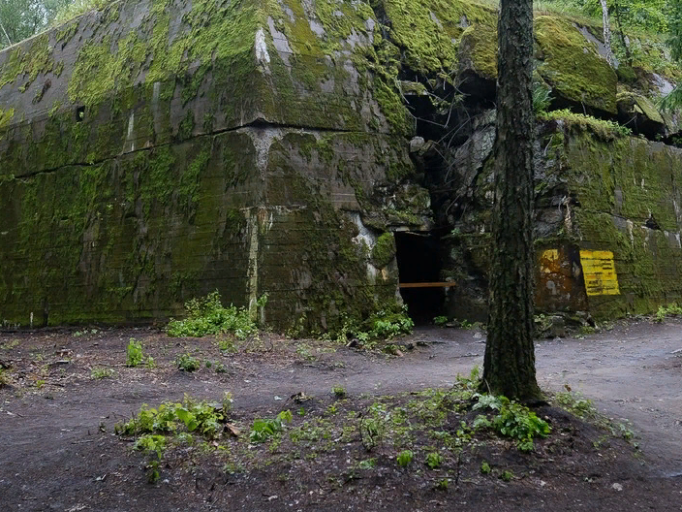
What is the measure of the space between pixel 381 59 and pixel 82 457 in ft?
34.5

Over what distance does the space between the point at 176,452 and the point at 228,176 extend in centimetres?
733

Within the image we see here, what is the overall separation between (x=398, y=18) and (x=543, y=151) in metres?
4.18

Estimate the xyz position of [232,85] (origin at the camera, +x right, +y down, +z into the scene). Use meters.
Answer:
(-1.83, -2.85, 12.82)

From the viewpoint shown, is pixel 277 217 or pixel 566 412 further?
pixel 277 217

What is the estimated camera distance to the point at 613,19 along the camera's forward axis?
1981cm

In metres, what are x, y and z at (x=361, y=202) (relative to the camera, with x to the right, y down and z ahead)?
(0.36, -0.94, 13.25)

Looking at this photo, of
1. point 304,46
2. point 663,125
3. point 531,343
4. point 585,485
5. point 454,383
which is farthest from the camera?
point 663,125

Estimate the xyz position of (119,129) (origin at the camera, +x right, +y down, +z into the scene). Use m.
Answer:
(-4.23, -2.41, 14.58)

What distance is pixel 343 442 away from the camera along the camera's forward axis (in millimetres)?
5754

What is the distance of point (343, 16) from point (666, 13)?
43.0 ft

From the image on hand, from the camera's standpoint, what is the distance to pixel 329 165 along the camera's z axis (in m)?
12.9

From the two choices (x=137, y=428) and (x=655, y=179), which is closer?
(x=137, y=428)

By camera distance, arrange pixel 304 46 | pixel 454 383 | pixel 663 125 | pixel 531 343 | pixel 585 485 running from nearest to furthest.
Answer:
pixel 585 485 < pixel 531 343 < pixel 454 383 < pixel 304 46 < pixel 663 125

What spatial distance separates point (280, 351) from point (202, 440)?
4847 millimetres

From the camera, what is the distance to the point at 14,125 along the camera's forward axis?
1688 cm

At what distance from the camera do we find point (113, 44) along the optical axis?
618 inches

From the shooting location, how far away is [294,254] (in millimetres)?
12252

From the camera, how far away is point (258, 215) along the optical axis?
12085 mm

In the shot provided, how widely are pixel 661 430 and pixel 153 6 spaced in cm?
1278

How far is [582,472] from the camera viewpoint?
5.25 meters

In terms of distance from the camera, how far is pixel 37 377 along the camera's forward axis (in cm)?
924

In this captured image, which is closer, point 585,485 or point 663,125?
point 585,485
